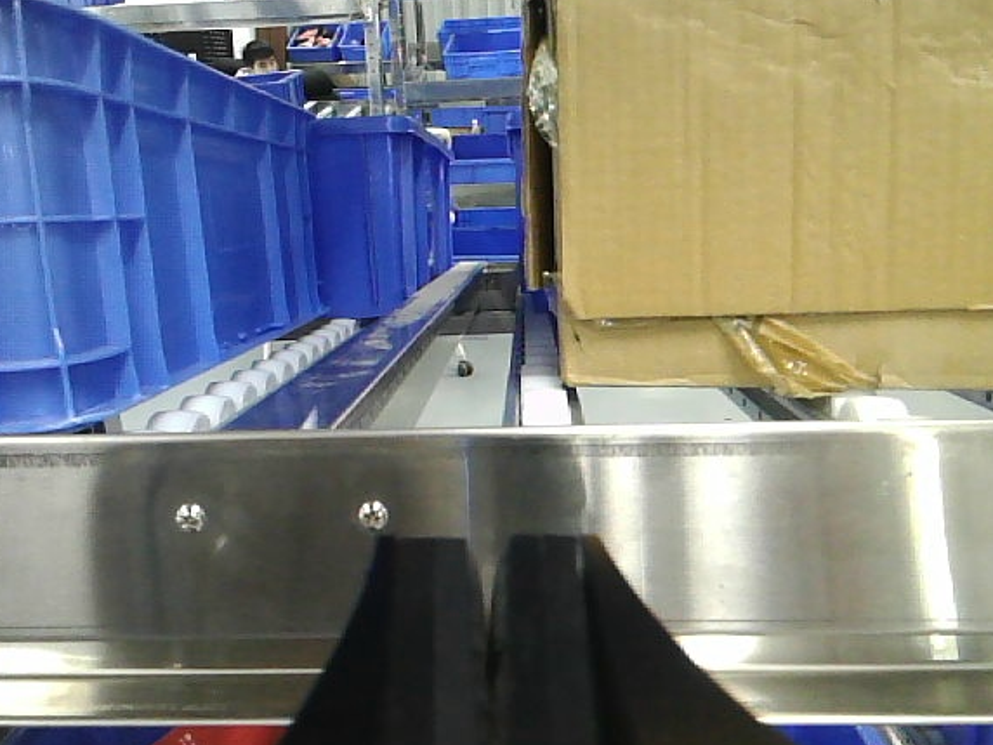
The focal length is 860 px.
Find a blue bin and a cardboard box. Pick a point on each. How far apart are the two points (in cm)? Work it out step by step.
Blue bin: pixel (124, 245), depth ≈ 36.6 cm
Cardboard box: pixel (797, 150), depth ≈ 39.4 cm
Offset across the image ≈ 30.0 cm
Depth offset = 39.4 - 36.6 = 2.8 cm
Distance = √(offset across the image² + depth offset²) = √(30.0² + 2.8²) = 30.1 cm
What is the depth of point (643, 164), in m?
0.403
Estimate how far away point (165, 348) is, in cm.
40.5
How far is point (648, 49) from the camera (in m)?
0.395
